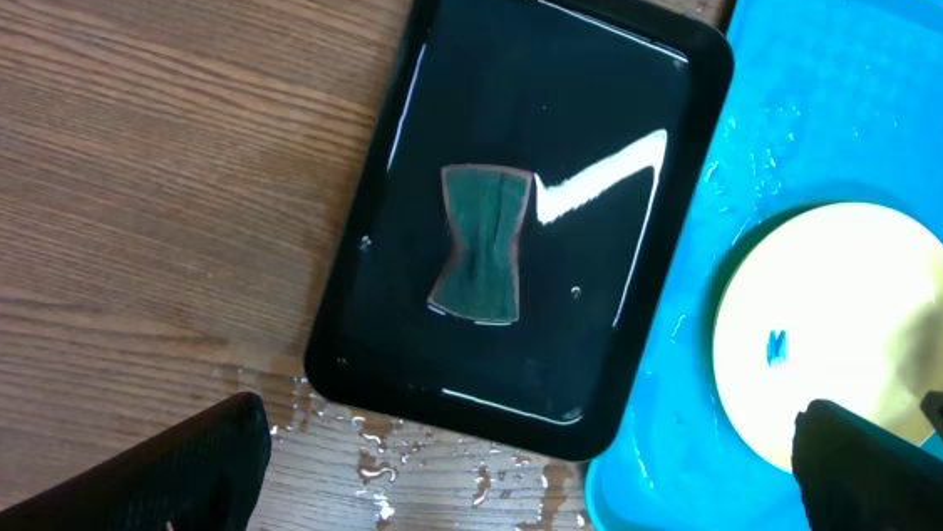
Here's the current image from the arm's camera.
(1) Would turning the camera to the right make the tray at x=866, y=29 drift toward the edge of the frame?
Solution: no
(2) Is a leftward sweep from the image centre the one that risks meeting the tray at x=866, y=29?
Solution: no
